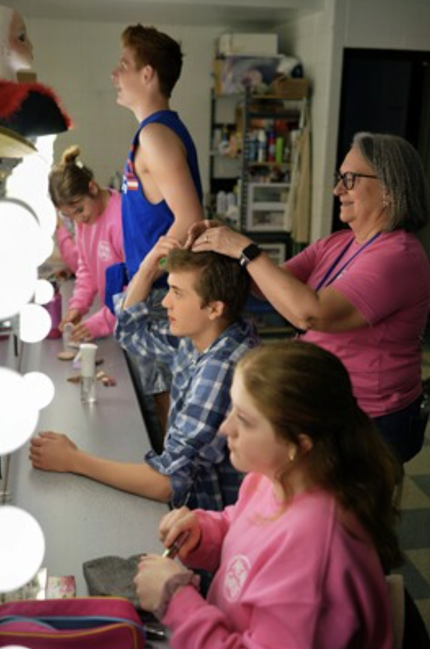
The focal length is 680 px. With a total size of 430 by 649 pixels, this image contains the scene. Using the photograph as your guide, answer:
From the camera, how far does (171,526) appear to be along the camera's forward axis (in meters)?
1.20

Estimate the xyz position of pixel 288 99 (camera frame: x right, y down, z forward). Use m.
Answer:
(0.55, -1.70, 5.11)

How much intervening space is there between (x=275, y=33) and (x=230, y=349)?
17.1 feet

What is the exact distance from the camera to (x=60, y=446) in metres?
1.56

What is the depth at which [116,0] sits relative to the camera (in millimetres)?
4727

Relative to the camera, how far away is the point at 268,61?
17.2ft

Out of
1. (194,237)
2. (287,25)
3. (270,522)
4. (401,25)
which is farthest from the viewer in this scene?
(287,25)

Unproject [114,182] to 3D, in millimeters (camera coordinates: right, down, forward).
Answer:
(-844, -1196, 5707)

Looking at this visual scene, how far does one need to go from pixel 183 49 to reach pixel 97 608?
229 inches

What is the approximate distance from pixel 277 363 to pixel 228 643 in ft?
1.32

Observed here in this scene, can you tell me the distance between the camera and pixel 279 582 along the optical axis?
92 centimetres

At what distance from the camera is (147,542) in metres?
1.32

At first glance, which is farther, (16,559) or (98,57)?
(98,57)

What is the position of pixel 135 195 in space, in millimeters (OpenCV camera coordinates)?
(-258, -419, 2197)

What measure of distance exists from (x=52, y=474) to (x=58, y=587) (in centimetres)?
42

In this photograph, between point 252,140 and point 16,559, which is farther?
point 252,140

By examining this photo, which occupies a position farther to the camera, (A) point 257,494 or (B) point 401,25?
(B) point 401,25

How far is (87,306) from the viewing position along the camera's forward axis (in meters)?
2.82

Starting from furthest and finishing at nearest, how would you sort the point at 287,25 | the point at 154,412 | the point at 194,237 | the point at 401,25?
the point at 287,25, the point at 401,25, the point at 154,412, the point at 194,237

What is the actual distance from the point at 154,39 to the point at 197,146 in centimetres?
427

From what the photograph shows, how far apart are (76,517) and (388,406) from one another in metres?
0.83

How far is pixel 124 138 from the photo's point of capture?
6.17 metres

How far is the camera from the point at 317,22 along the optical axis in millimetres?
4984
